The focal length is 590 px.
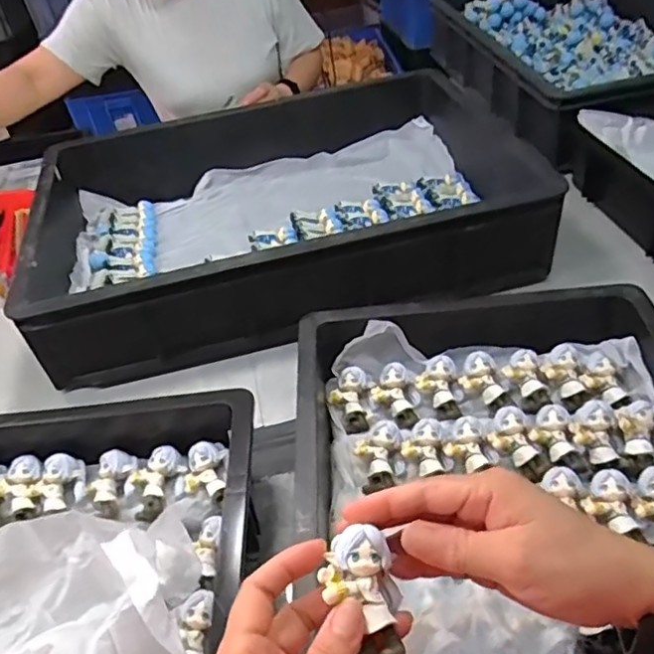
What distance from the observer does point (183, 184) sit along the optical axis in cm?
89.5

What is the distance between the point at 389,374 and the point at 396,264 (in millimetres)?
182

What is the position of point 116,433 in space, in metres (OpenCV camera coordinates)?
(-0.192, 0.098, 0.536)

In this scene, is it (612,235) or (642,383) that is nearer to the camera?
(642,383)

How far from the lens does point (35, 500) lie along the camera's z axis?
48.4 cm

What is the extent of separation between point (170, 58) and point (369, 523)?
41.70 inches

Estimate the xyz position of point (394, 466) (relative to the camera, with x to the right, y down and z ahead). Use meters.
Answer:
(0.056, 0.116, 0.491)

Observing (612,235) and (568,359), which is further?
(612,235)

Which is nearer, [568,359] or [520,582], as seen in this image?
[520,582]

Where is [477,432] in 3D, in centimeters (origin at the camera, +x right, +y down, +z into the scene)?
(12.4, 8.7, 48.6)

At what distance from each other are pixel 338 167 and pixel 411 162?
11.1 centimetres

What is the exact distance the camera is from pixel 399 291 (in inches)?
27.45

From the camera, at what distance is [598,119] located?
766 millimetres

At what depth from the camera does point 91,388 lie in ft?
2.149

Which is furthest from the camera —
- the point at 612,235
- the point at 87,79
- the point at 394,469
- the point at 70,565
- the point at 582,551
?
the point at 87,79

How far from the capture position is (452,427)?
49.6cm

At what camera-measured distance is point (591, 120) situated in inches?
29.93

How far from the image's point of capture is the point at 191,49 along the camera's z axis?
111.0 cm

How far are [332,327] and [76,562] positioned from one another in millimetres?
282

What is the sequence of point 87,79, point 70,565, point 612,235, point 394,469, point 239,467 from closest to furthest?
point 70,565
point 239,467
point 394,469
point 612,235
point 87,79

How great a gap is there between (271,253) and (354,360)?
13.8cm

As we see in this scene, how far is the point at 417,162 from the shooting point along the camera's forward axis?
89.1 centimetres

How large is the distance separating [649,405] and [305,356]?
0.282m
